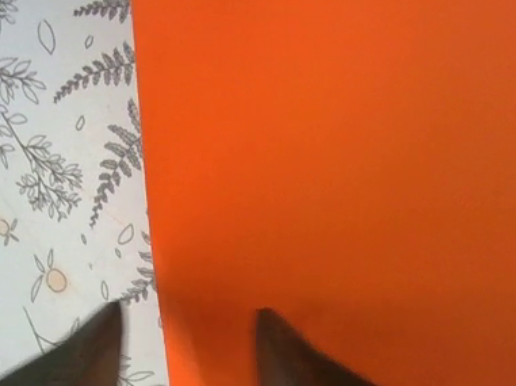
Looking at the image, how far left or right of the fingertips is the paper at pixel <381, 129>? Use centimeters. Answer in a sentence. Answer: Laterally, the paper at pixel <381, 129> lies away from the gripper tips by 5.3 cm to the right.
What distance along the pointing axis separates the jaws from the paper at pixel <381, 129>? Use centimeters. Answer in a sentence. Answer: The fingertips would draw even with the paper at pixel <381, 129> after a forward move of 3.9 cm.
